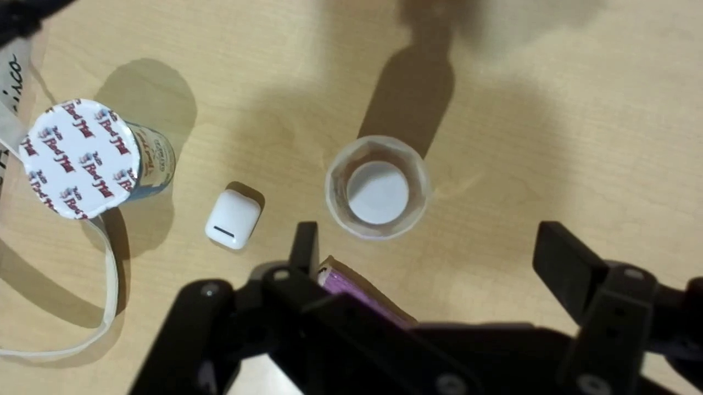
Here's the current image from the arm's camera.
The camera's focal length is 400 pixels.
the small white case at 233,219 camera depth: 0.391 meters
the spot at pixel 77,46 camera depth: 0.408 meters
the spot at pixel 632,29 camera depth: 0.376 meters
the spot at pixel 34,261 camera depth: 0.427 meters
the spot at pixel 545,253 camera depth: 0.154 meters
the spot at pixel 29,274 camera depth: 0.429 meters
